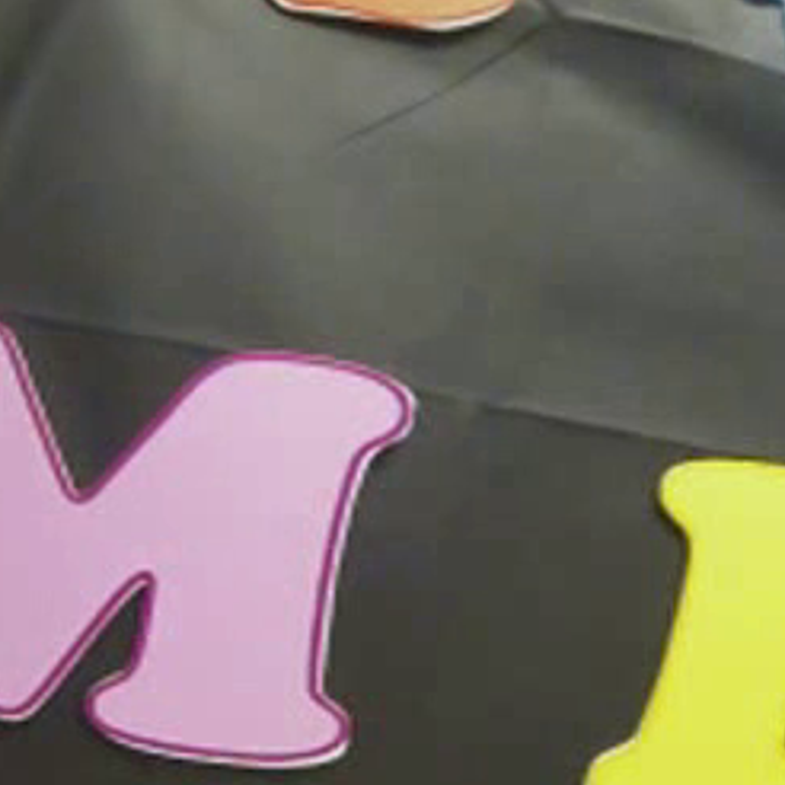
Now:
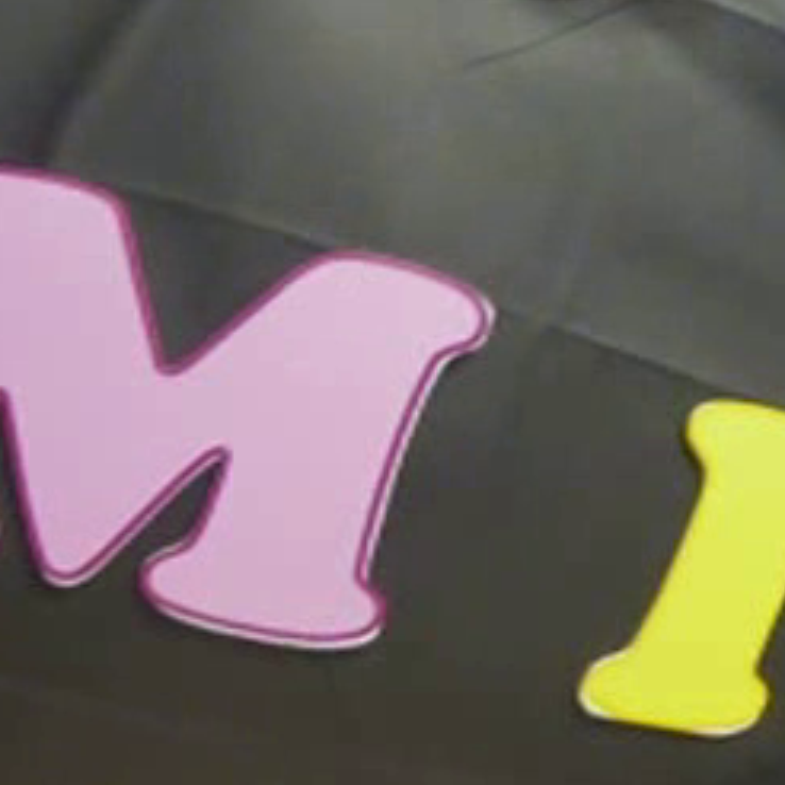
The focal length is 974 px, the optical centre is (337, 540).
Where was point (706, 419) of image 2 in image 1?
[682, 482]
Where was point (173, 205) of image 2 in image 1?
[62, 325]
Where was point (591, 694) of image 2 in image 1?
out of view
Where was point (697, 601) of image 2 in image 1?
[705, 677]
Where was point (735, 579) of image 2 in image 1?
[745, 649]
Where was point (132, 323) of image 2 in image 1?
[36, 453]
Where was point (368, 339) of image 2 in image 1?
[282, 443]
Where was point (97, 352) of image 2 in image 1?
[5, 485]
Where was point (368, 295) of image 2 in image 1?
[275, 396]
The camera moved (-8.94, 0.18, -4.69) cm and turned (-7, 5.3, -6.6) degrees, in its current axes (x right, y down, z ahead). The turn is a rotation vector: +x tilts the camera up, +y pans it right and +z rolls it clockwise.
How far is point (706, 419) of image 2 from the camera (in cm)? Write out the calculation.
Same point in image 1: (682, 482)
Lens distortion: too large to triangulate
Depth by eye ≈ 65.0 cm
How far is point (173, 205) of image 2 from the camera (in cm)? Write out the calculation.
Same point in image 1: (62, 325)
Lens distortion: too large to triangulate
Depth by eye ≈ 55.3 cm
